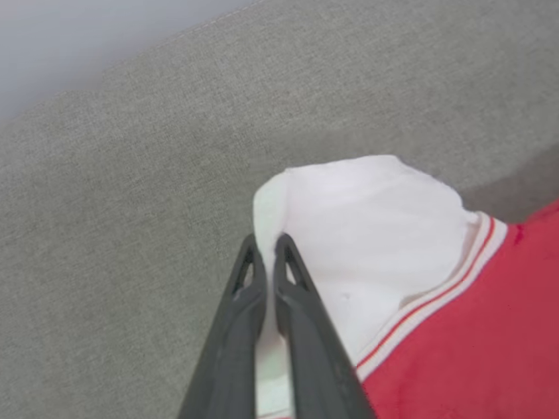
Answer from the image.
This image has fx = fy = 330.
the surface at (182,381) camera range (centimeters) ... 20.2
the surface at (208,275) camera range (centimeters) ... 20.6
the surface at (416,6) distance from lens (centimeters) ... 23.1
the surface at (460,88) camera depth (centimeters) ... 22.2
